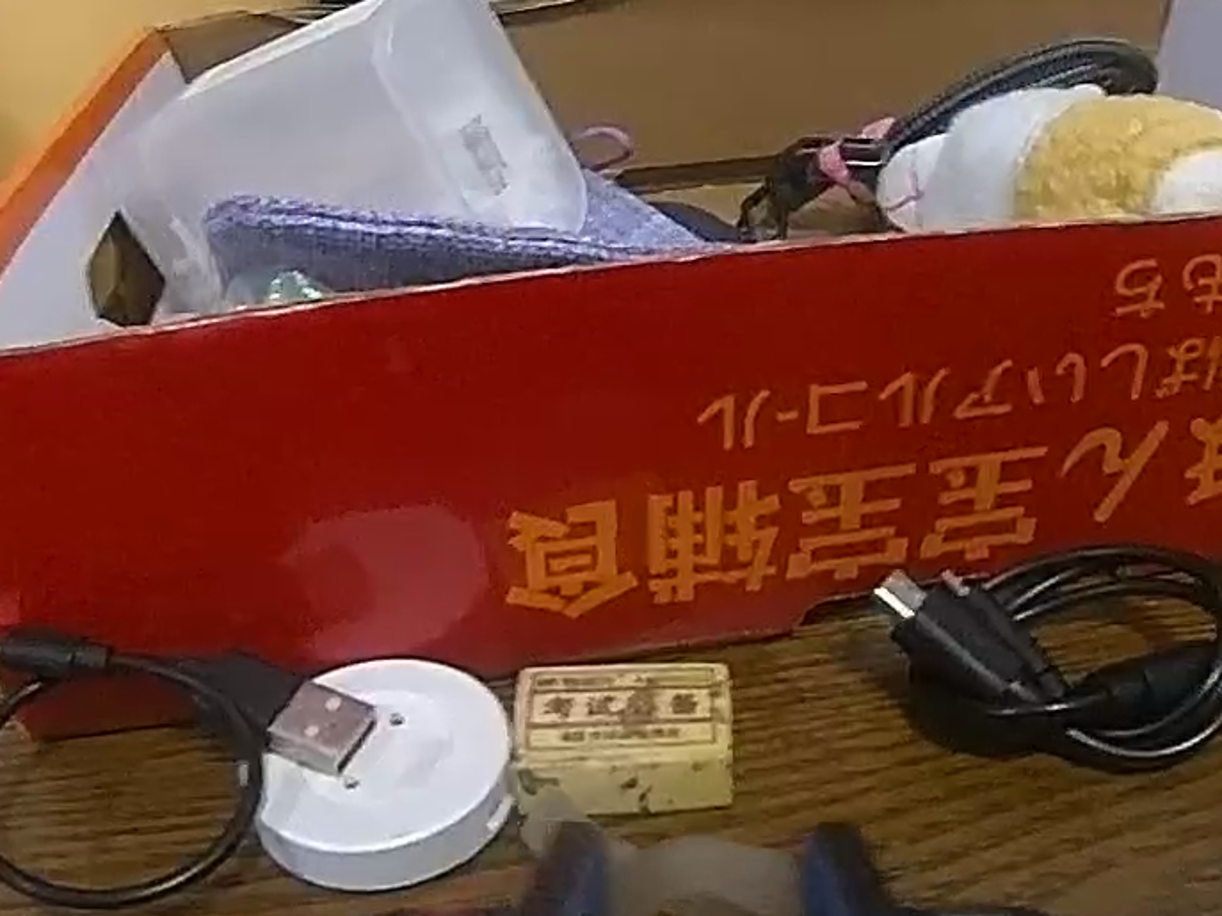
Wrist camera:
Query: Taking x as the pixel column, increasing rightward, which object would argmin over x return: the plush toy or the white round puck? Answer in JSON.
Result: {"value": "the white round puck"}
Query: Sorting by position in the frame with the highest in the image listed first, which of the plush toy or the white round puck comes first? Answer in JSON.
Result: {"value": "the plush toy"}
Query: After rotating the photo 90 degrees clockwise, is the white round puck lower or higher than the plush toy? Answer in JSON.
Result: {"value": "higher"}
